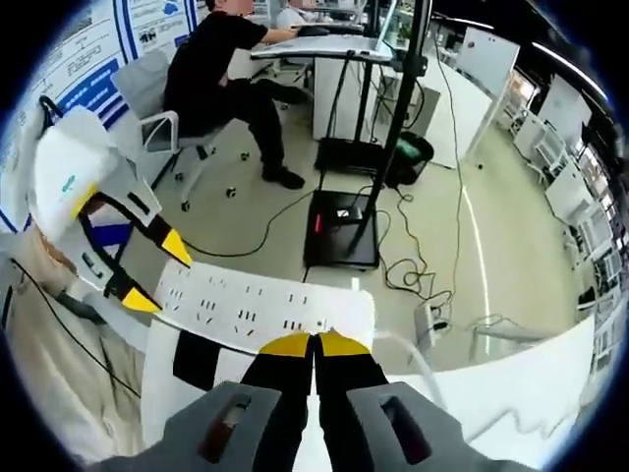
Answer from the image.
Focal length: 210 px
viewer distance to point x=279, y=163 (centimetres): 118.8
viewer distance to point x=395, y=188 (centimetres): 125.7
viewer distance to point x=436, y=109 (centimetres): 99.3
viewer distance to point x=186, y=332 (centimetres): 16.9
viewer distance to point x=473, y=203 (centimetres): 124.0
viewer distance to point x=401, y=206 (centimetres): 118.6
